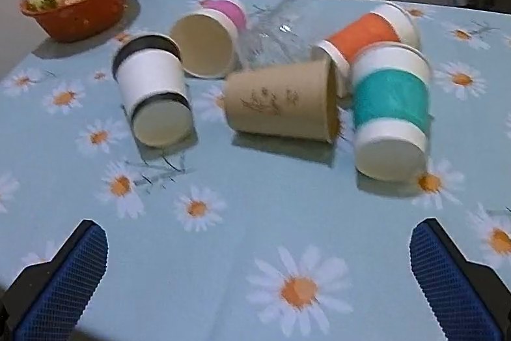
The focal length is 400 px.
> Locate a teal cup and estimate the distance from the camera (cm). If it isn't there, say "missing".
[391, 115], 27.3 centimetres
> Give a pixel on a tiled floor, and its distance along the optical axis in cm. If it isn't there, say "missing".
missing
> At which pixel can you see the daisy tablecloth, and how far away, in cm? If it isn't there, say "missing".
[324, 225], 27.8 centimetres
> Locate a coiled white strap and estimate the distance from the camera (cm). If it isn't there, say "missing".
missing
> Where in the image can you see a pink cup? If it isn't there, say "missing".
[207, 34]
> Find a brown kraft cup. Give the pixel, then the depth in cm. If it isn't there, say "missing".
[281, 101], 31.1 centimetres
